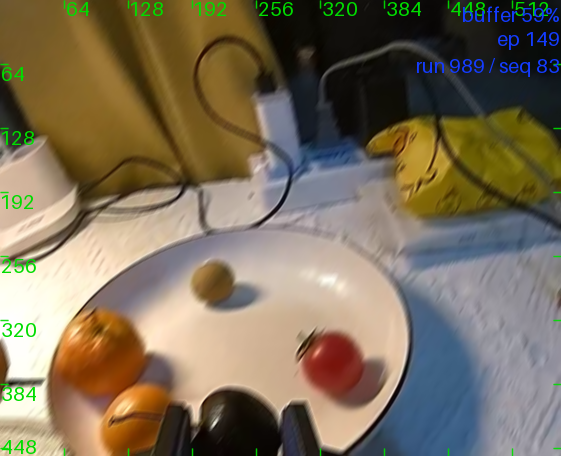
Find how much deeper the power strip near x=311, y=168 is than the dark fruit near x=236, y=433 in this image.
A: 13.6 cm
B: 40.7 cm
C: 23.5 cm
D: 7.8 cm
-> C
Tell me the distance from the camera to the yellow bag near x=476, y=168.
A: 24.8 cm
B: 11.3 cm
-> A
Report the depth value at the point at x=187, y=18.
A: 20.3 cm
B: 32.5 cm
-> B
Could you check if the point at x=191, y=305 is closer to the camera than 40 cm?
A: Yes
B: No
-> A
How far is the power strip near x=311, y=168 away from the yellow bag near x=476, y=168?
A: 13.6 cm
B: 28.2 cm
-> A
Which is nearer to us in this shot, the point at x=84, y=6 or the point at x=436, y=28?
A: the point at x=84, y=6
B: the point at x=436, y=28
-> A
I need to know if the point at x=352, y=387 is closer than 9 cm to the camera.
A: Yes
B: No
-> B
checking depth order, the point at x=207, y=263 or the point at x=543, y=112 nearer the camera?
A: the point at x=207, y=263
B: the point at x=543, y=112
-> A
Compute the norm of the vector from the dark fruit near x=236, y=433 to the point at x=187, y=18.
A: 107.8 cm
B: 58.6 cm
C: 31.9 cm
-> C
